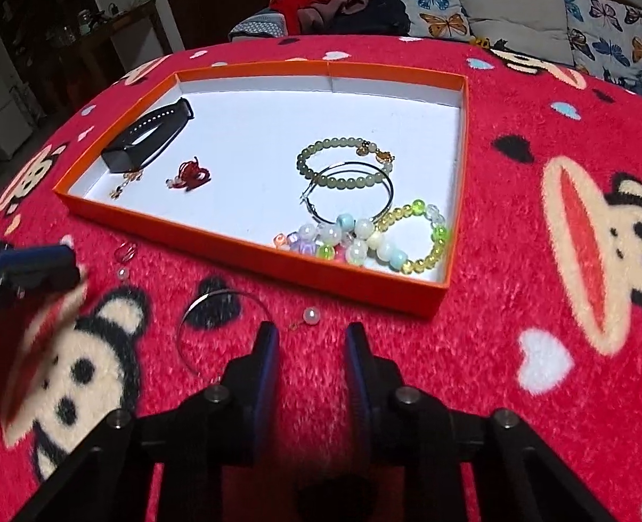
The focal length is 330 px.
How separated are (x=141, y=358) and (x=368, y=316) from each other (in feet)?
0.38

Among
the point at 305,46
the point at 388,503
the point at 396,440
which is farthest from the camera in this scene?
the point at 305,46

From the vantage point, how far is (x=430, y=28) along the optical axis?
1135 millimetres

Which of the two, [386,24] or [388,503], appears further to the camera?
[386,24]

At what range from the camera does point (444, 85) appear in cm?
21.7

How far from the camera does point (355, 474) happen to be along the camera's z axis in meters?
0.11

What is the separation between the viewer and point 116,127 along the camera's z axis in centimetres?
25.0

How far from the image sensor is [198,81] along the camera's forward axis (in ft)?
0.96

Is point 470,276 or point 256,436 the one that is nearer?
point 256,436

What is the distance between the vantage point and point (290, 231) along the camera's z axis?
0.18 meters

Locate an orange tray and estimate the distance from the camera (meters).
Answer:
(261, 265), 0.153 meters

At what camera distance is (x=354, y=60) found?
309 mm

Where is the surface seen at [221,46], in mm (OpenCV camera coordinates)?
(-163, -351, 436)

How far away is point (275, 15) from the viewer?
1.05 meters

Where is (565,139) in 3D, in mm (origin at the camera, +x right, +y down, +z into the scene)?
(198, -95, 196)

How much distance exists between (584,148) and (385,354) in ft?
0.76

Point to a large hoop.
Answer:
(216,293)

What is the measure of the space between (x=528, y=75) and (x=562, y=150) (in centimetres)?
14.5

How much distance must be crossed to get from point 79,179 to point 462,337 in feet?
1.03
